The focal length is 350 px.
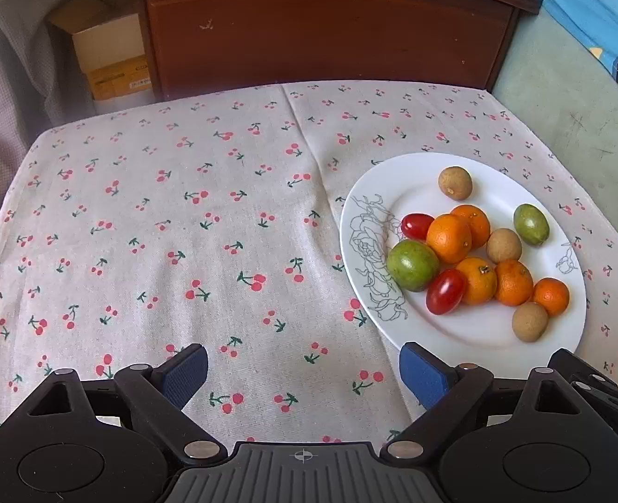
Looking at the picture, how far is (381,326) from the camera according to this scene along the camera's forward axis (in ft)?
0.610

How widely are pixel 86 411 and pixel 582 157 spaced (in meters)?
0.451

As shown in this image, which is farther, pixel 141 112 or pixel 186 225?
pixel 141 112

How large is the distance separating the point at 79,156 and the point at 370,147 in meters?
0.277

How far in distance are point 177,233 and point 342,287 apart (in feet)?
0.393

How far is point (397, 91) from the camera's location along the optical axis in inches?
14.27

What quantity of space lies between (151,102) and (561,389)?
0.593m

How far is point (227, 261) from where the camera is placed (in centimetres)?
22.2

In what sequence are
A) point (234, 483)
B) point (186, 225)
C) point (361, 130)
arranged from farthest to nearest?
point (361, 130), point (186, 225), point (234, 483)

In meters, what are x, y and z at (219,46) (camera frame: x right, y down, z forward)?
(-0.096, -0.223, 0.322)

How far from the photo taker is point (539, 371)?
8.5 centimetres

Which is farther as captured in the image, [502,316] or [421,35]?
[421,35]

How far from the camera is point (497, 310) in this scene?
0.208 metres

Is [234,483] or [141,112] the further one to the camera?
[141,112]

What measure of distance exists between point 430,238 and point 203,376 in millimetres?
154

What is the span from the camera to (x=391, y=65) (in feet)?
1.223

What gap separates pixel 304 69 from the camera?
1.186 feet

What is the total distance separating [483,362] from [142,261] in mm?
228

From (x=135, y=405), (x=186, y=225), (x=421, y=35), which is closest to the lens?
(x=135, y=405)

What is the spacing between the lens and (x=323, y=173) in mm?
269

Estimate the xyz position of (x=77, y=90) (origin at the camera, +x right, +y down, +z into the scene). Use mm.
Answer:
(-365, -261, 419)

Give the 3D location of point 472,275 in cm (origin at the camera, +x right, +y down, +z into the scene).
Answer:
(10.0, 1.4, 19.6)

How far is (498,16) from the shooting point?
0.315m
